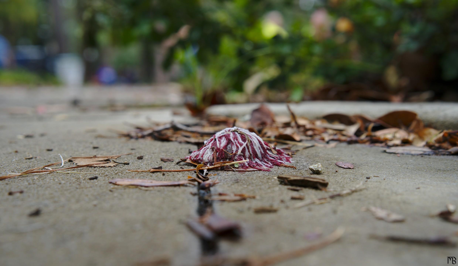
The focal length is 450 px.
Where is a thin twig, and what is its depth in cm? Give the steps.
Position in the image: (191, 169)
Opposite edges: (129, 170), (248, 160)
Size in pixels = √((248 - 129)² + (170 - 160)²) = 119 px
Physical size ≈ 7.3 cm
Depth = focal length · physical size / size in pixels = 450 · 7.3 / 119 = 27.6 cm
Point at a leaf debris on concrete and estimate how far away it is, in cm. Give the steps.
Position in the image: (147, 182)
Opposite edges: (108, 181), (191, 183)
Size in pixels = √((191 - 108)² + (183 - 181)²) = 83 px
Physical size ≈ 4.6 cm
Depth = focal length · physical size / size in pixels = 450 · 4.6 / 83 = 24.9 cm
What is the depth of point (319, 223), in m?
0.206
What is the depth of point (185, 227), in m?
0.203
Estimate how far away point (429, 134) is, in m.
0.357
